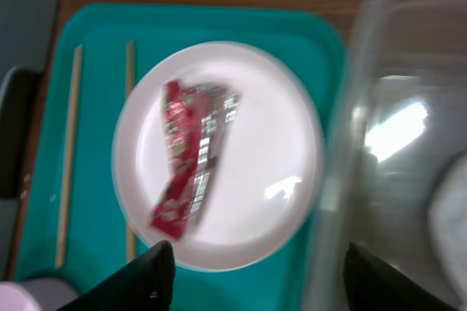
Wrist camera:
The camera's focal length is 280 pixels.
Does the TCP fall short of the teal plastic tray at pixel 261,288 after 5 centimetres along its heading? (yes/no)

Yes.

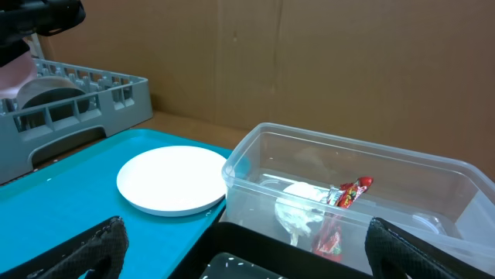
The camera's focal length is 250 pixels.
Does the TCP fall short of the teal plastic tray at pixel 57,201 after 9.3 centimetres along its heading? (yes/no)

Yes.

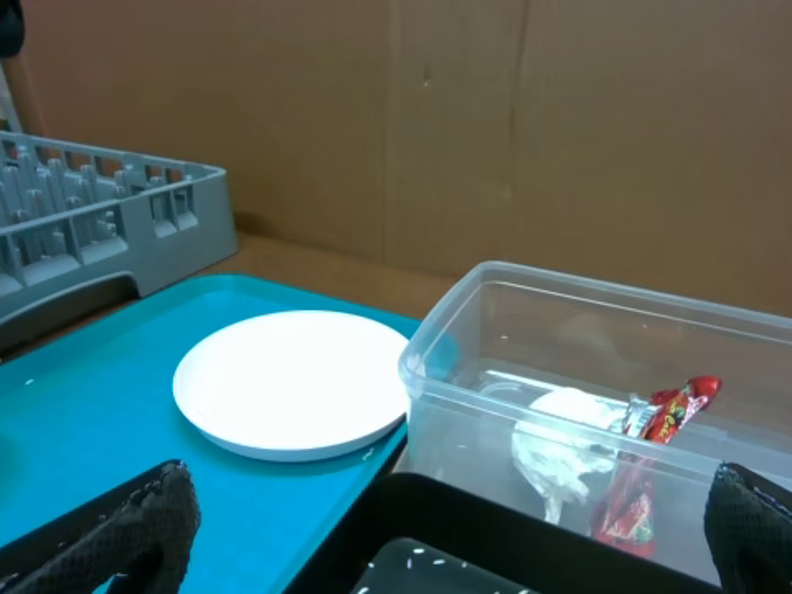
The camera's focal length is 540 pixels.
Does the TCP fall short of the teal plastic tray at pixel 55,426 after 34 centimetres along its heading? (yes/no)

No.

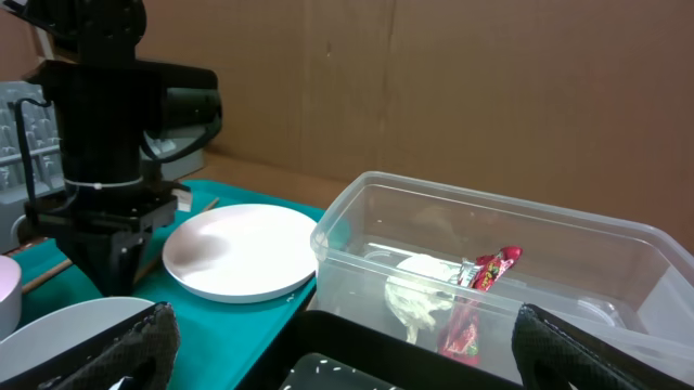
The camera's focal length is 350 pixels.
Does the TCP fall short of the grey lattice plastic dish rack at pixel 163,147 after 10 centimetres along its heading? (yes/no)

Yes.

